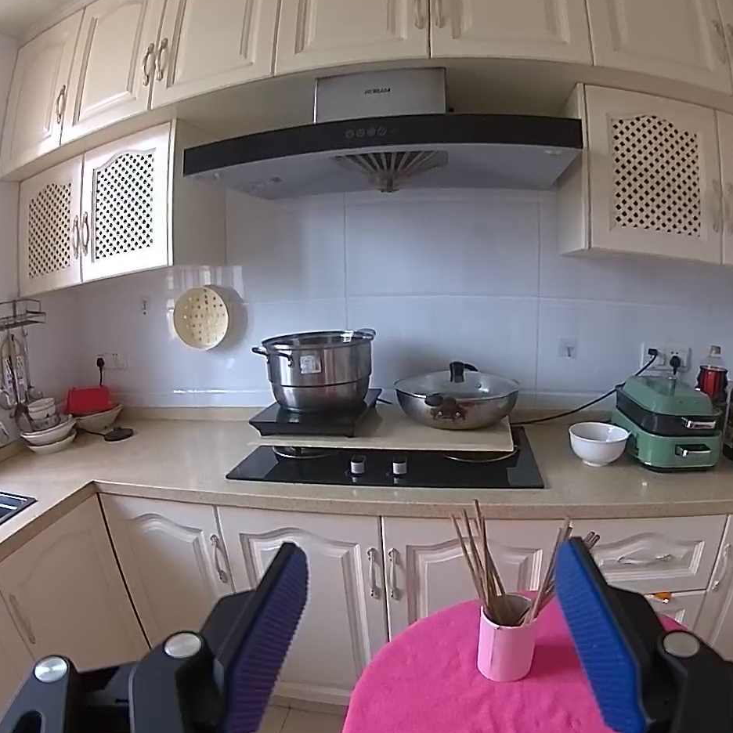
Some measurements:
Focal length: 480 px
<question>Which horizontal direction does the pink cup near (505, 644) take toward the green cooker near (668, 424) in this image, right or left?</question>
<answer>right</answer>
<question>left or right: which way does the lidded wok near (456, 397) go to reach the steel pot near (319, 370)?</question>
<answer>left</answer>
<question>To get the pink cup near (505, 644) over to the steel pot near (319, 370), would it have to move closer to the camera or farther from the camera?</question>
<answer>farther</answer>
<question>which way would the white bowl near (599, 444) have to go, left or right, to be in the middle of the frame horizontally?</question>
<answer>left</answer>
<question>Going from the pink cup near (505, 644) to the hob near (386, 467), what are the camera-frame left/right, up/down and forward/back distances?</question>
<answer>left: 8 inches, up: 8 inches, forward: 23 inches</answer>
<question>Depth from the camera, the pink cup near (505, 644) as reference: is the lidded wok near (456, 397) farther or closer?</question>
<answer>farther</answer>
